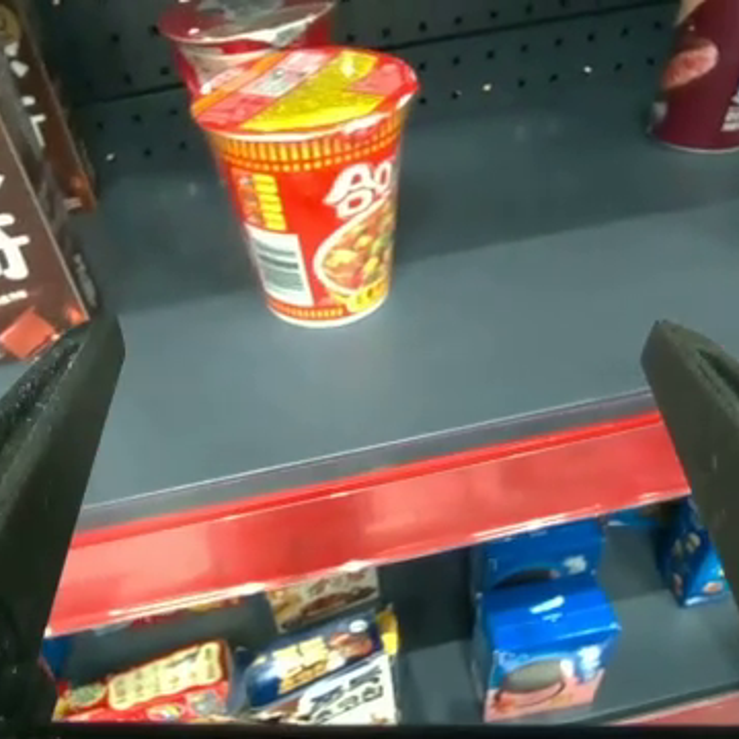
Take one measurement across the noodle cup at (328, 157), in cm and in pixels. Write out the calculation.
Actual size ≈ 12.1 cm
Edge pixels: (286, 52), (384, 298)
Size in pixels = √((384 - 286)² + (298 - 52)²) = 265 px
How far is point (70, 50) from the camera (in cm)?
41.6
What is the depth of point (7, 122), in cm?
26.6
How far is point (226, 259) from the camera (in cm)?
38.3
